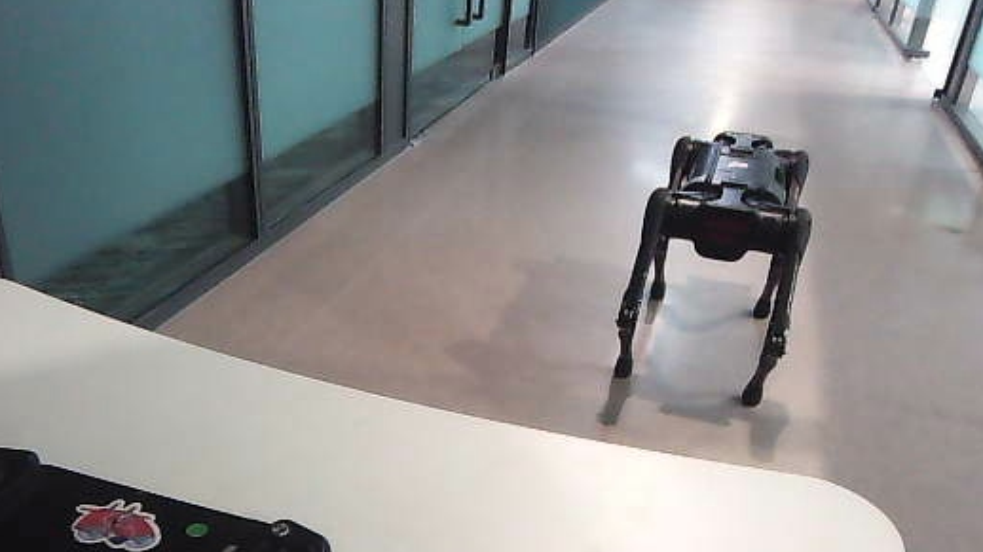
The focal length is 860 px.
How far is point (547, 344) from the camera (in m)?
2.15
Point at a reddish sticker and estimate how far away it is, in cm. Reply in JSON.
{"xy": [120, 526], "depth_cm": 42.7}
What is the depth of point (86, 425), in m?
0.55
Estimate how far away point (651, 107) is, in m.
4.23
